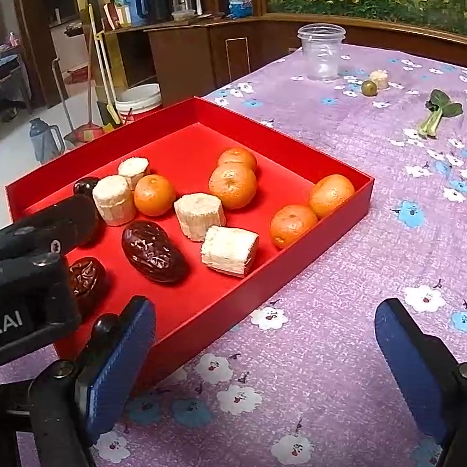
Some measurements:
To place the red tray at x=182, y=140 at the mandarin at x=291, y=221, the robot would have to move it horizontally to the right in the image.
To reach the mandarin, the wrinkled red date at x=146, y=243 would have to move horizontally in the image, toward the right.
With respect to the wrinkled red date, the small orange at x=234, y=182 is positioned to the right in the frame.
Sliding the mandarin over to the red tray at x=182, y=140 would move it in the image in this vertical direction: up.
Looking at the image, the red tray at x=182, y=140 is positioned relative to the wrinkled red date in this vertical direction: up.
